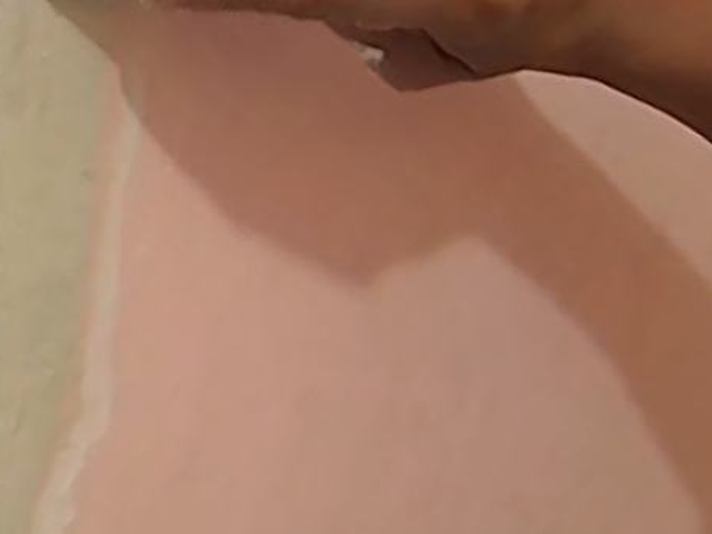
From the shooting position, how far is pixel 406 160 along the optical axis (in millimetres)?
365

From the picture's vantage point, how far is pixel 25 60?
26.5cm

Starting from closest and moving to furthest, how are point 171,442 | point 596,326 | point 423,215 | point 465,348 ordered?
point 171,442 → point 423,215 → point 465,348 → point 596,326

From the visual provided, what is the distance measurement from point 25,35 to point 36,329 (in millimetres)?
81

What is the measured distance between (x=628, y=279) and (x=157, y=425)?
254mm

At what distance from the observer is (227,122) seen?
1.018 feet

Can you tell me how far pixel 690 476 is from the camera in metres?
0.567

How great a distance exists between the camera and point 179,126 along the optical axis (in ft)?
0.986

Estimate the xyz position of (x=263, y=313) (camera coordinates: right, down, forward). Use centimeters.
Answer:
(-3.1, 1.6, 34.2)

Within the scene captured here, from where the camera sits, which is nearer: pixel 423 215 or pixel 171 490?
pixel 171 490

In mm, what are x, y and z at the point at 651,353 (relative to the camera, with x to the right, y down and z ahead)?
(143, 41, 510)

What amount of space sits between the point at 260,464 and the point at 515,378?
0.439 ft

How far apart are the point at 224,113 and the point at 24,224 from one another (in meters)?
0.070

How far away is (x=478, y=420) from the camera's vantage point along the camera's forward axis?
1.424 feet

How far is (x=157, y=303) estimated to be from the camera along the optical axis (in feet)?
1.023

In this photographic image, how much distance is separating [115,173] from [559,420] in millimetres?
260

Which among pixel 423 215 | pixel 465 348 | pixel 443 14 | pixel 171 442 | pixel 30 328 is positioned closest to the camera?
pixel 443 14

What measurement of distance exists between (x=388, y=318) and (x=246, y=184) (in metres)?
0.090

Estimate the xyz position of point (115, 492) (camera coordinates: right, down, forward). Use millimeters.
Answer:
(-74, 69, 314)

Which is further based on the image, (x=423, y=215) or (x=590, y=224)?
(x=590, y=224)

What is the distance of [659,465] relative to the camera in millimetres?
546

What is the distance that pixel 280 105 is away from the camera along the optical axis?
32.1 centimetres

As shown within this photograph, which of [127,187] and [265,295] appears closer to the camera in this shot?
[127,187]
